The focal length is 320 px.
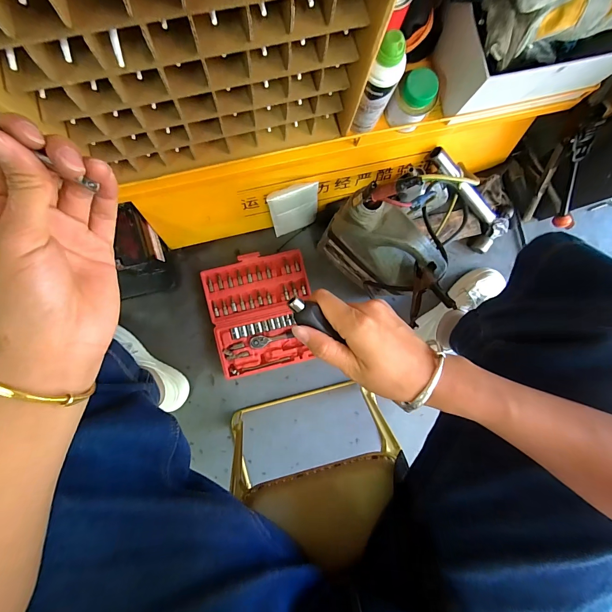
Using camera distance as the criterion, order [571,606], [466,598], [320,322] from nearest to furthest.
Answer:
[320,322] < [571,606] < [466,598]

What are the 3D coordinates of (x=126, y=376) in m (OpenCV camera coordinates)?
(-0.301, 0.119, 0.531)

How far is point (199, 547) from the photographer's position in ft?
1.039

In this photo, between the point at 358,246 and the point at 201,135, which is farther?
the point at 358,246

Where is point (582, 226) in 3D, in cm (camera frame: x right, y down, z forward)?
(73.1, -21.0, 83.7)

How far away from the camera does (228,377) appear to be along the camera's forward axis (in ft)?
2.396

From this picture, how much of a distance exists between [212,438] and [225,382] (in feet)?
0.433

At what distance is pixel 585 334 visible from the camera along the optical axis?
30.3 centimetres

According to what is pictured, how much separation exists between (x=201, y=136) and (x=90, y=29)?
0.174 metres

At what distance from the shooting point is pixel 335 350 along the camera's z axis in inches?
9.60

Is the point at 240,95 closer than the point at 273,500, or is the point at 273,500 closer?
the point at 240,95

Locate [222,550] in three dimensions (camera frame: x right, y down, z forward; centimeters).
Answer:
(-8.9, 26.0, 33.7)

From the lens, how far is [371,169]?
658 millimetres

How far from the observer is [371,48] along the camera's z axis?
335mm

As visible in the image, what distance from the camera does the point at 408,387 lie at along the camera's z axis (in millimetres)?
244

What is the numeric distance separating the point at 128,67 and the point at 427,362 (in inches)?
15.15

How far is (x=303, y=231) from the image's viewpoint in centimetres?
77.4

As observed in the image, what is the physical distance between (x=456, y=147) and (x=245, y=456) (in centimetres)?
81.8

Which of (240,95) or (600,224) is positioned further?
(600,224)

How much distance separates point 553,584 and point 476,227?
669 millimetres

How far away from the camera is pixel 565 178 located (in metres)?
0.656

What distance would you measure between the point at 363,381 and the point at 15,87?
420 millimetres

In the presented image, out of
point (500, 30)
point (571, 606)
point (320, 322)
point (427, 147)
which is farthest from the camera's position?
point (427, 147)
